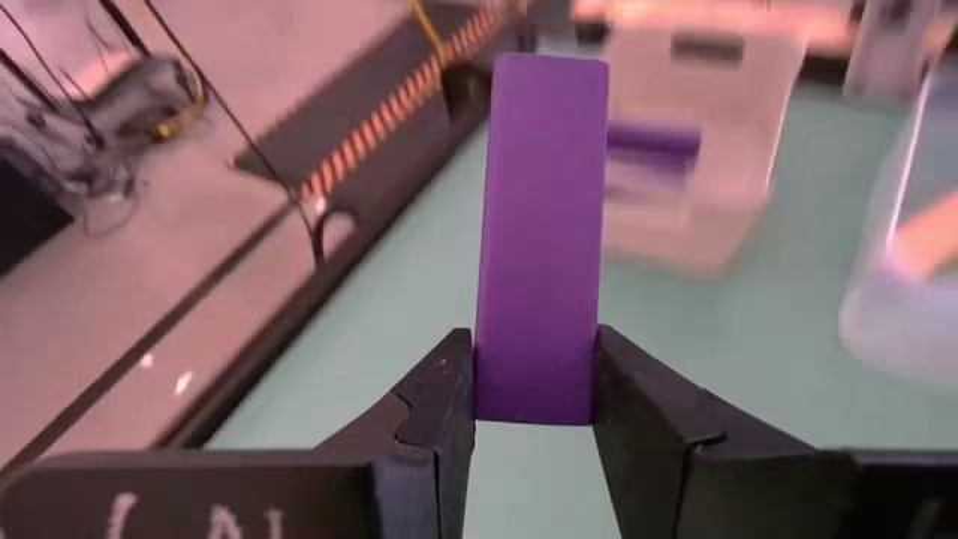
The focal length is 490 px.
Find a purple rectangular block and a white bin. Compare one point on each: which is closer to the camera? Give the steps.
Purple rectangular block: at (536, 316), depth: about 8.8 cm
White bin: at (704, 80), depth: about 40.0 cm
Comparison: 8.8 < 40.0
Closer to the camera: purple rectangular block
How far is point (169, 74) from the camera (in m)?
2.347
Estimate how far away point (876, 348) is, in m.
0.267
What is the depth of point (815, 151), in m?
0.379
